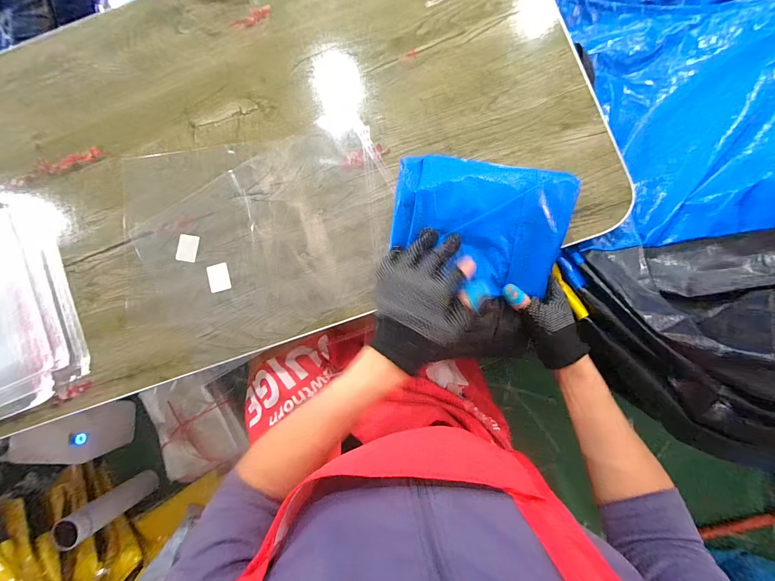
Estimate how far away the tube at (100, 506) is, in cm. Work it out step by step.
Endpoints: (54, 543), (156, 472)
Physical size ≈ 29.3 cm
Apparent size = √((156 - 54)² + (543 - 472)²) = 124 px
Focal length ≈ 330 px
Distance = focal length · physical size / apparent size = 330 · 29.3 / 124 = 78.0 cm
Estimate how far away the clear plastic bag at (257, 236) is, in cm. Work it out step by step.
Endpoints: (127, 231), (390, 205)
Physical size ≈ 38.5 cm
Apparent size = √((390 - 127)² + (231 - 205)²) = 264 px
Distance = focal length · physical size / apparent size = 330 · 38.5 / 264 = 48.1 cm
